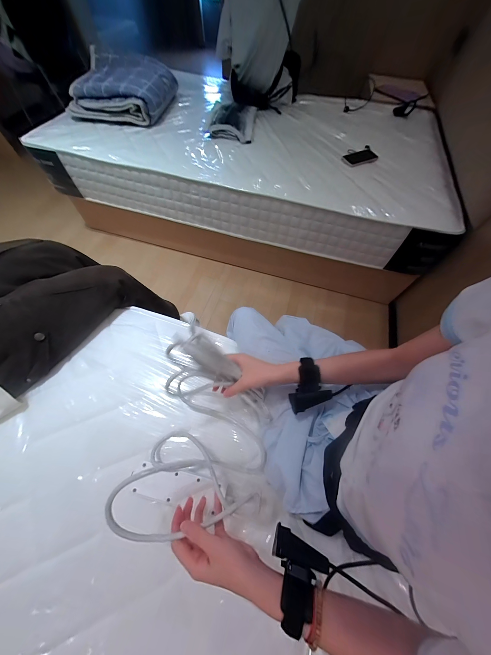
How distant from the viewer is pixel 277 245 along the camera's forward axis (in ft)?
3.47

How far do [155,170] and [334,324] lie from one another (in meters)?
1.12

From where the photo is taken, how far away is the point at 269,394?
456 millimetres

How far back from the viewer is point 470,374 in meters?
0.19

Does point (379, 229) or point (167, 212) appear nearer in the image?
point (379, 229)

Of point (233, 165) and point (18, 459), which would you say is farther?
point (233, 165)

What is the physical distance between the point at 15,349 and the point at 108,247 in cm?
119.2

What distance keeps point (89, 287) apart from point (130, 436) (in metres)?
0.37

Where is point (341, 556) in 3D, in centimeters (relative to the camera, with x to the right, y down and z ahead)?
(17.8, 42.3, 40.1)

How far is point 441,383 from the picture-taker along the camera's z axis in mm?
206

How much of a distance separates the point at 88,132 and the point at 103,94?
0.582 ft

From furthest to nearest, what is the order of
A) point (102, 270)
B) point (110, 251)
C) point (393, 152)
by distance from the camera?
point (110, 251), point (393, 152), point (102, 270)

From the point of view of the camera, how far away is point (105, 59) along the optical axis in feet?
3.75

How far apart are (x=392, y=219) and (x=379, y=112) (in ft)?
2.88

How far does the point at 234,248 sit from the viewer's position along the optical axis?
46.66 inches

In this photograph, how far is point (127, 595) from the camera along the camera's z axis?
35.7cm

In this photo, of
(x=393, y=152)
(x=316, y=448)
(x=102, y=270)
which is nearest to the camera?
(x=316, y=448)

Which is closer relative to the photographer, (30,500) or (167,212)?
(30,500)

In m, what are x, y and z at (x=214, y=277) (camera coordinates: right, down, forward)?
(-0.191, -0.307, 1.324)

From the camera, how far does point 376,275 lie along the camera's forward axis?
3.600 ft

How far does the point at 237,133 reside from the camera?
3.296 feet

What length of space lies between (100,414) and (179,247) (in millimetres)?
1084

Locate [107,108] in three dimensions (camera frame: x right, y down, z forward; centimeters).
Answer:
(-67.1, -106.1, 104.9)
